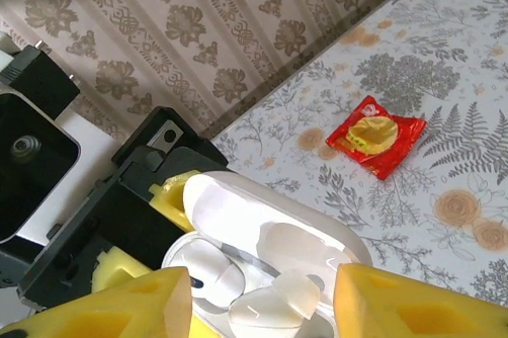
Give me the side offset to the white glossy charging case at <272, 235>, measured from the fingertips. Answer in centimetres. right: 0.2
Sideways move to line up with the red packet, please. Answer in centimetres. right: 14.1
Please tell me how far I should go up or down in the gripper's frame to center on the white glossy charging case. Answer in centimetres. up: 0.5
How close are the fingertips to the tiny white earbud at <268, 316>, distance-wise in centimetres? 0.8
